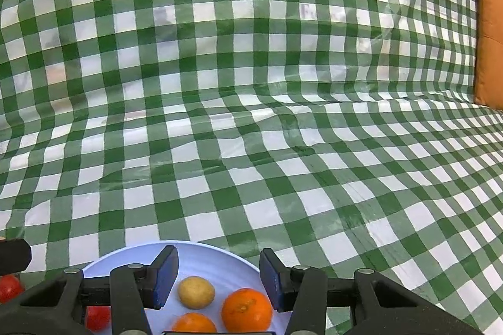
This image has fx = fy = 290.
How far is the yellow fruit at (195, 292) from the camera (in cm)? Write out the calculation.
Real span ≈ 3.0 cm
Edges: (177, 292), (215, 292)
Span in pixels = 215 − 177 = 38 px
Depth = focal length × real span / span in pixels = 290 × 3.0 / 38 = 22.9 cm
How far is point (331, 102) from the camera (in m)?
0.462
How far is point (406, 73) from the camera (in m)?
0.507
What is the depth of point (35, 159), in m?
0.354
